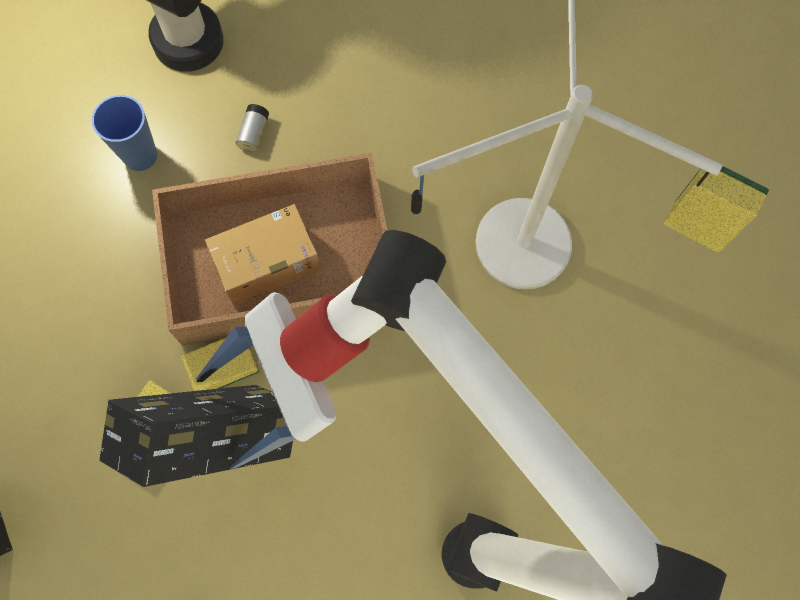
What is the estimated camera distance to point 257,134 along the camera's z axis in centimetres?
125.0

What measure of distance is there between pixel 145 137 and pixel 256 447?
21.26 inches

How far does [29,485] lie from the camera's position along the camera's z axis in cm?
112.2

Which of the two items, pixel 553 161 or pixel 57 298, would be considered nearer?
pixel 553 161

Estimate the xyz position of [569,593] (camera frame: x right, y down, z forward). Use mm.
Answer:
(147, 255, 756)

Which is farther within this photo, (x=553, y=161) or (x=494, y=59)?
(x=494, y=59)

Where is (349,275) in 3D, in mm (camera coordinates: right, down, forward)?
(-70, -34, 1211)

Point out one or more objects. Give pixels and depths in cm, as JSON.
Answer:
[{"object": "sponge", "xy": [716, 208], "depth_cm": 89.4}, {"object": "battery", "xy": [252, 128], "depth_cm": 124.7}]

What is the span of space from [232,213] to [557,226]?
461 mm

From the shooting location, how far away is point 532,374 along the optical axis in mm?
1174

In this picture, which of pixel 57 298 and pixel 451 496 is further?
pixel 57 298

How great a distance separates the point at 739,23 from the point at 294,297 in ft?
2.650

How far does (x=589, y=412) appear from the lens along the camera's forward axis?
45.63 inches

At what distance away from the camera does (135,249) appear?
1223 millimetres

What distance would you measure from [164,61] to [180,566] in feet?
2.373

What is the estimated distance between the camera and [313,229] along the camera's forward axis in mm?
1232

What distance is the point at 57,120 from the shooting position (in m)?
1.284

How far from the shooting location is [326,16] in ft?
4.408
